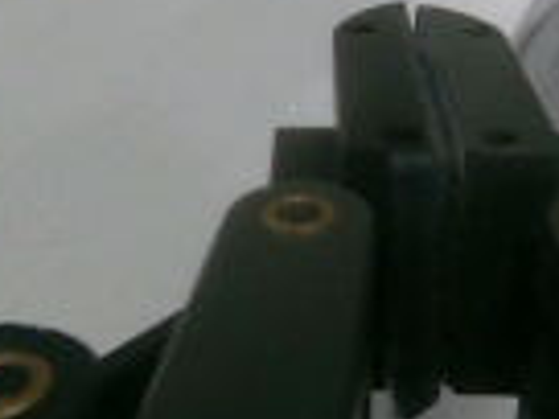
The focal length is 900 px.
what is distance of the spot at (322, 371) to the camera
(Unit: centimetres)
Maybe 6.2 cm.

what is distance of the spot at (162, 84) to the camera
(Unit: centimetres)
Maybe 14.0 cm.

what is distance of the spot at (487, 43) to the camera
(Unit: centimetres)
Maybe 10.7 cm.

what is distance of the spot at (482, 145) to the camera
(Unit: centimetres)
Maybe 8.5 cm.

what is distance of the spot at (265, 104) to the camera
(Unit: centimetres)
Maybe 13.9 cm.

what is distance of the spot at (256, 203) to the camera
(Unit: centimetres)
Maybe 8.3 cm.

